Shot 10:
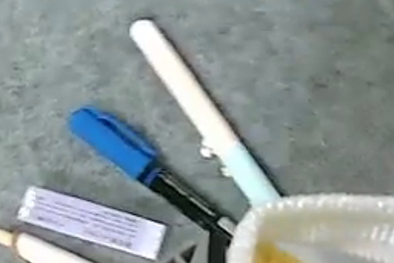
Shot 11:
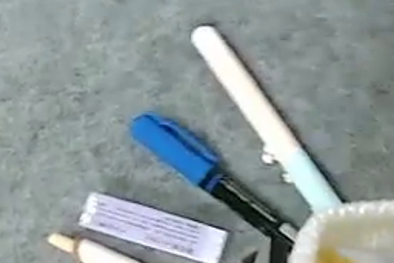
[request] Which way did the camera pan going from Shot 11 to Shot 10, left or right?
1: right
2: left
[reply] 1
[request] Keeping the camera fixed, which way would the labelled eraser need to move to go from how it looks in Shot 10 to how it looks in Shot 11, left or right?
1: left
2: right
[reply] 2
